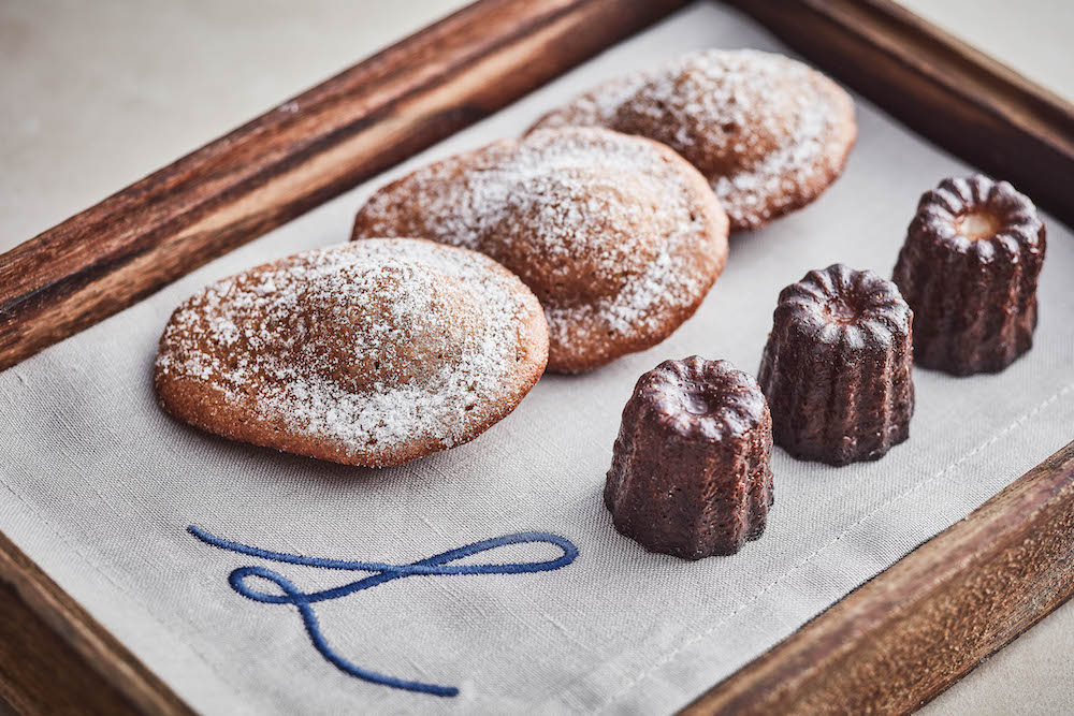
Seen from the camera, the baked pastry at pixel 354,351 lies at a depth of 16.0in.
The depth of the point at 673,17 is 20.9in.
The estimated depth of the small canelé at pixel 840,367 from the camera is 16.0in.
The range from the camera to the point at 1047,418 is 16.8in.
The depth of the point at 561,420 is 16.9in.
From where the picture was taken, the point at 992,440 is about 16.6in away.
